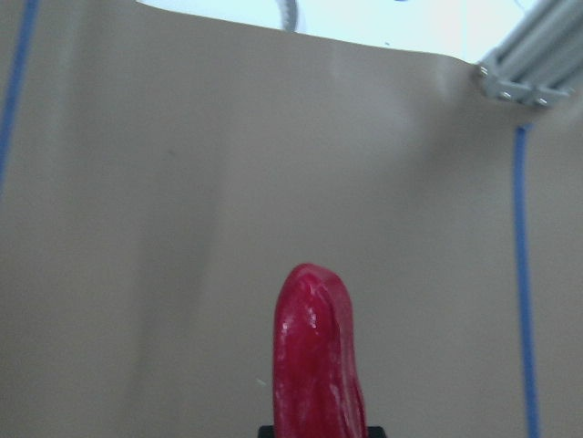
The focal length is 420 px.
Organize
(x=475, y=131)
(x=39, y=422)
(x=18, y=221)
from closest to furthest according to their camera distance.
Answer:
(x=39, y=422), (x=18, y=221), (x=475, y=131)

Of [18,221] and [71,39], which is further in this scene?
[71,39]

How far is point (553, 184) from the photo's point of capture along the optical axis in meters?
0.337

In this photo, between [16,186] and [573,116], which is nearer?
[16,186]

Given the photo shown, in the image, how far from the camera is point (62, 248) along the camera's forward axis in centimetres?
31.3

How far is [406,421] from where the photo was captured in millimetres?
297

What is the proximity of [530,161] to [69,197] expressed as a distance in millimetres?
363

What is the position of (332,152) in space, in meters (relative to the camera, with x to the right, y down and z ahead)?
(0.033, -0.054, 0.335)

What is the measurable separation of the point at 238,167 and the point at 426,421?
0.757ft

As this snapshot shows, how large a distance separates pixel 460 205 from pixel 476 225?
20 millimetres

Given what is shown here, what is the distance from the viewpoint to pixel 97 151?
33.0 cm

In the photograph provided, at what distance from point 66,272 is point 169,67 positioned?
18.0cm

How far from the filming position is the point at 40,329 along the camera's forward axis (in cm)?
29.7

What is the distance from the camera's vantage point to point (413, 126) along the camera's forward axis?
1.121 ft

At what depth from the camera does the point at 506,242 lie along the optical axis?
0.327 m

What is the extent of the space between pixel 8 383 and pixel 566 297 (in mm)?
408

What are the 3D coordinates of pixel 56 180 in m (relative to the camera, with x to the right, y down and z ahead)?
(-0.181, -0.031, 0.324)

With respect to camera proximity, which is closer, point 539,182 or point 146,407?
point 146,407

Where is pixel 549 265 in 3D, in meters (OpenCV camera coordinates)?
(0.199, 0.035, 0.324)

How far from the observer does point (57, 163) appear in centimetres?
32.7

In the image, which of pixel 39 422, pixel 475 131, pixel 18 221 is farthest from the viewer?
pixel 475 131

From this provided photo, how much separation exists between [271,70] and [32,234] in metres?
0.224

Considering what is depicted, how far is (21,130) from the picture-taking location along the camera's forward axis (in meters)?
0.332
